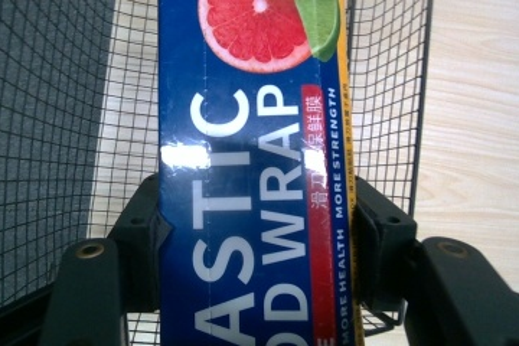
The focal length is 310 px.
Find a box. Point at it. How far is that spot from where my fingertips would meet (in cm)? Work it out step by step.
Where the fingertips would meet: at (245, 193), depth ≈ 11.4 cm
Box: at (258, 179), depth ≈ 7.9 cm
Ahead = object depth - fingertip depth = 7.9 - 11.4 = -3.5 cm
Right of the fingertips ≈ 0.0 cm
Down from the fingertips ≈ -0.6 cm
Straight-line distance = sqrt(ahead^2 + right^2 + down^2) = sqrt((-3.5)^2 + 0.0^2 + (-0.6)^2) = 3.6 cm
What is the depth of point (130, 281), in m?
0.075
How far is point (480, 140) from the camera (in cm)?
35.6
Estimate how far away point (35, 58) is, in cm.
68.4
